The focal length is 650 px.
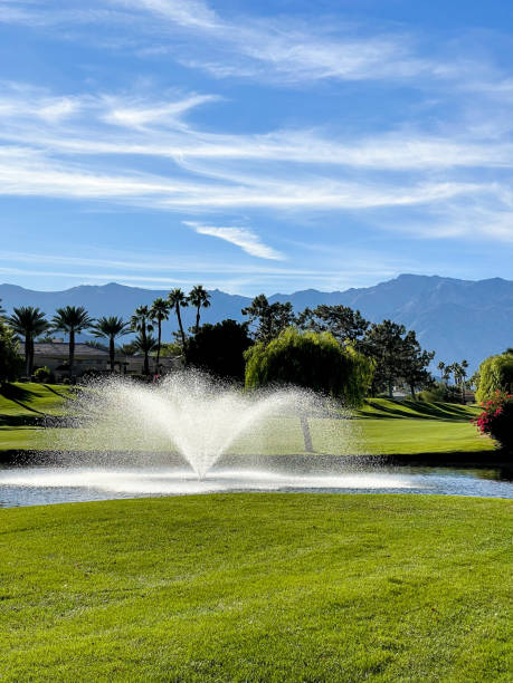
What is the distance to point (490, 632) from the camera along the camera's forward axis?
7.83 metres

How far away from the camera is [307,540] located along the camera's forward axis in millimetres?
12602

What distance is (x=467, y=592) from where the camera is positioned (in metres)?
9.16

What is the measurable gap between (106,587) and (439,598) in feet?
15.6

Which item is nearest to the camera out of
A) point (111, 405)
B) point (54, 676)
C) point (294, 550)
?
point (54, 676)

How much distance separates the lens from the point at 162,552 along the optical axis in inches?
464

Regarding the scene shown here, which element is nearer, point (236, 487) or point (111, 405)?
point (236, 487)

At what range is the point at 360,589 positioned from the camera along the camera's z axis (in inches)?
357

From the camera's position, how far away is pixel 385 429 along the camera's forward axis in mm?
52812

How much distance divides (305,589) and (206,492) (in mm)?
11700

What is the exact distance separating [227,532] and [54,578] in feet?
13.6

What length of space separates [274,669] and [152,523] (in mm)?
7737

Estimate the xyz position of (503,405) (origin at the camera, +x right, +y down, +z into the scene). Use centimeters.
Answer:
(1280, 333, 3388)

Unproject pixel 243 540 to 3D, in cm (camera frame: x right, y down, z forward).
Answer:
(-26, 385, 1263)

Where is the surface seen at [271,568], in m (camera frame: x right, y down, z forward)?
(0.24, 3.68, 10.58)

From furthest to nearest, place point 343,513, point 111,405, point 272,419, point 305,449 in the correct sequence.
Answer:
point 111,405, point 272,419, point 305,449, point 343,513

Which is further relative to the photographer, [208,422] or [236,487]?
[208,422]

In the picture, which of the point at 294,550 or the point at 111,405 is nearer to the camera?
the point at 294,550

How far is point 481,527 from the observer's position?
555 inches

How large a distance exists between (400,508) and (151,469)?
13.6 m

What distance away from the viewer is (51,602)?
8984 mm

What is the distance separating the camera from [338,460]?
31.3 meters

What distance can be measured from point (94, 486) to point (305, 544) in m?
11.7
